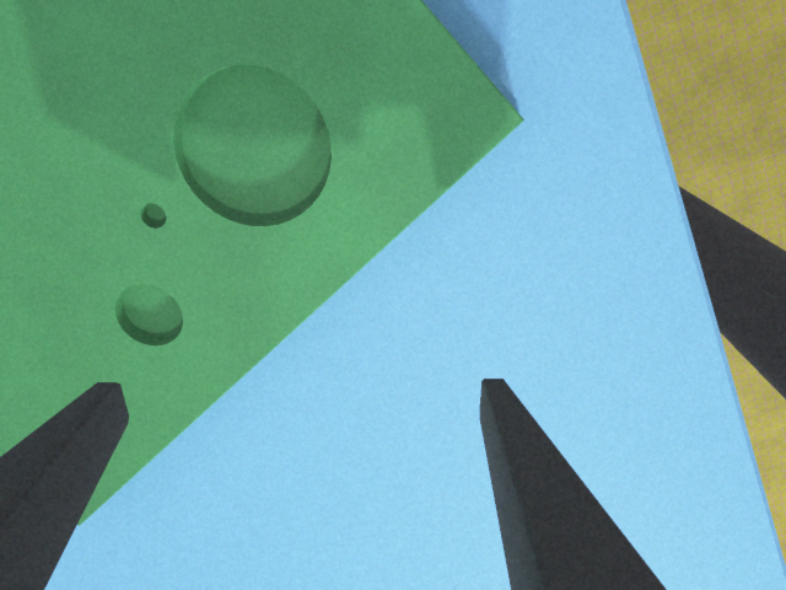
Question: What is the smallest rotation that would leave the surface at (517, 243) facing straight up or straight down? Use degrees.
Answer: roughly 0 deg

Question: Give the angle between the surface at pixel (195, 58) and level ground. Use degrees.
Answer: roughly 0 deg

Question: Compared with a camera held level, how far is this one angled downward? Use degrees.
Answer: roughly 66 deg

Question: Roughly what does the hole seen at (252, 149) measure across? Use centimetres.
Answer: roughly 4 cm

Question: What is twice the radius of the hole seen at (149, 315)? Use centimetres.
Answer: roughly 2 cm

